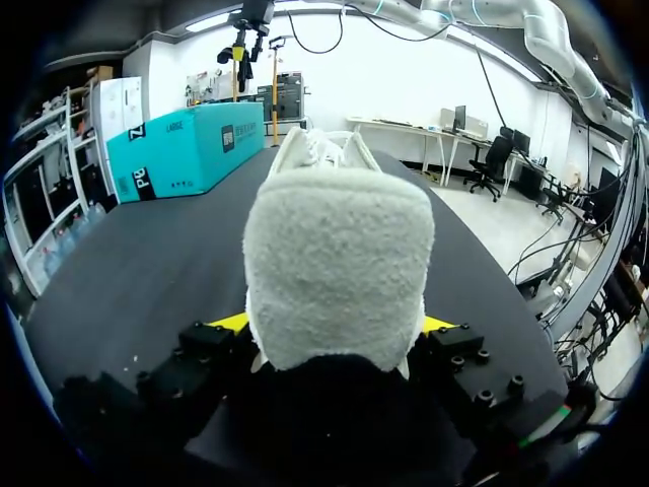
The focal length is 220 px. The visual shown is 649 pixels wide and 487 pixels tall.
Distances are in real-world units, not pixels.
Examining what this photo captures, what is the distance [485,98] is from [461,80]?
57.9 centimetres

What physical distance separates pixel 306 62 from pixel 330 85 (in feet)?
1.62

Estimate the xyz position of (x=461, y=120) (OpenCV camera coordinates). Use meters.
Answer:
(1.833, -1.638, 2.202)

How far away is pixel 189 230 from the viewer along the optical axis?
9.08 inches

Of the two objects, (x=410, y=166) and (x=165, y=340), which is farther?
(x=410, y=166)

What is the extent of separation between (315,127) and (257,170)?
2724 mm

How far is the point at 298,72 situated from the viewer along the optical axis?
81.30 inches

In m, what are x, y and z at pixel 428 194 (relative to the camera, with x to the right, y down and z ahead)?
(0.176, -0.079, 0.346)

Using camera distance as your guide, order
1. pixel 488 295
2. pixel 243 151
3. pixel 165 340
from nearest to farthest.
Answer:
pixel 165 340 < pixel 488 295 < pixel 243 151

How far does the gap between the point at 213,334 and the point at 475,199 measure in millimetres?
3075

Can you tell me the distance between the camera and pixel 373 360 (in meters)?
0.06

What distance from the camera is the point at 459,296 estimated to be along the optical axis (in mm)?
157

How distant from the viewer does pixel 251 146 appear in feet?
1.74

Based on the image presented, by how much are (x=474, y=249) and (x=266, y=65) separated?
3136 millimetres

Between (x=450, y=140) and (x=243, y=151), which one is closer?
(x=243, y=151)

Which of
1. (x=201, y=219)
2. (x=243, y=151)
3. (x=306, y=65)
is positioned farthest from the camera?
(x=306, y=65)

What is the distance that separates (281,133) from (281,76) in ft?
2.93

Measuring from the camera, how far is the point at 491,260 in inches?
7.80

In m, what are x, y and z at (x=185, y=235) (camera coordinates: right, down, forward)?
(-0.178, -0.003, 0.221)

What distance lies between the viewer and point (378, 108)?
8.526 feet

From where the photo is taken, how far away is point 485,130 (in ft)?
8.38

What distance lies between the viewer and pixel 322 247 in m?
0.05
